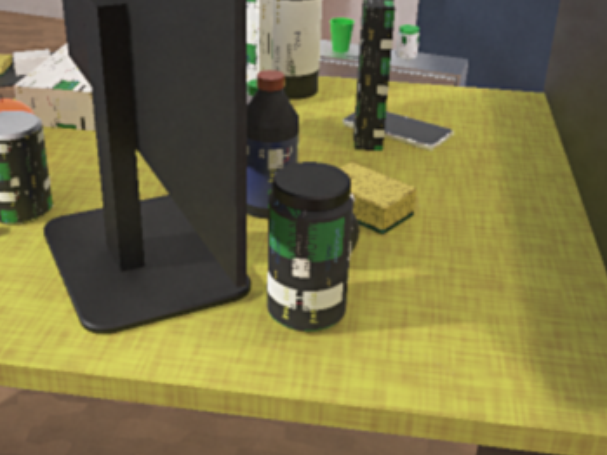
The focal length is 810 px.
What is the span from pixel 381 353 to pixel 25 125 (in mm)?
453

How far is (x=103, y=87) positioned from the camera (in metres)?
0.719

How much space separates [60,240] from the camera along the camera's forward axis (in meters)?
0.864

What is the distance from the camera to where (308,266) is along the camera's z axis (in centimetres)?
71.6

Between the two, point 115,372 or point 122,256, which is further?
point 122,256

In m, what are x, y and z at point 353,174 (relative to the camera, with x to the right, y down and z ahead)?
(0.059, -0.063, 0.959)

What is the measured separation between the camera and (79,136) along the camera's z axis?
3.649ft

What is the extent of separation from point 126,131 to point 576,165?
591 mm

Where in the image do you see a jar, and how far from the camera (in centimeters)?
[308,245], 70.5 centimeters

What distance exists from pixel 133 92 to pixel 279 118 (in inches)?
7.63

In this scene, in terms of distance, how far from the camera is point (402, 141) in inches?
44.28

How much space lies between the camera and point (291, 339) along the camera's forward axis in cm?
75.1

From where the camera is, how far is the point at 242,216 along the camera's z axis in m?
0.552

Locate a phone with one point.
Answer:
(409, 131)

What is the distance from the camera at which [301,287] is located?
2.390ft

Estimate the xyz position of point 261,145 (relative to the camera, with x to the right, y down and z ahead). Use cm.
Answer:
(-4.6, -9.1, 88.8)

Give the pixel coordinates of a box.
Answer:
[373, 73]

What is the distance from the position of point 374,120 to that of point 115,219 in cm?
42.3

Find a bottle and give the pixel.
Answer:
[268, 139]

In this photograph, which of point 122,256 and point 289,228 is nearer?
point 289,228
